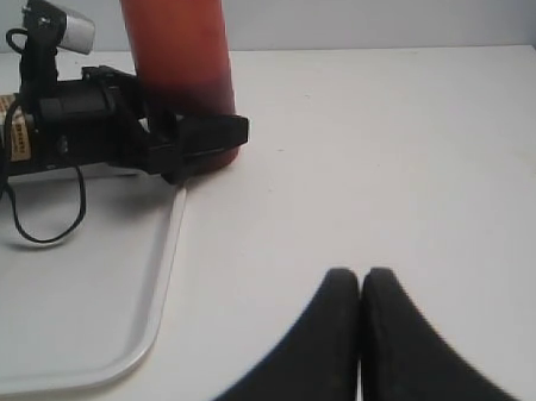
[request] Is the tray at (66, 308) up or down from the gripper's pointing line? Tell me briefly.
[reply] The gripper should go down.
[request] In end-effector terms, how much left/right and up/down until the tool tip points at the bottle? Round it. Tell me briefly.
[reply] Go 0.12 meters to the left and 0.03 meters up.
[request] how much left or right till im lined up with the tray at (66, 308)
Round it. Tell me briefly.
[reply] Best guess: 0.17 meters to the left.
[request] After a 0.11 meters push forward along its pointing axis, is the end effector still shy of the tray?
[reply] yes
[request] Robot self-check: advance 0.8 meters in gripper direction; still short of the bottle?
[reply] no
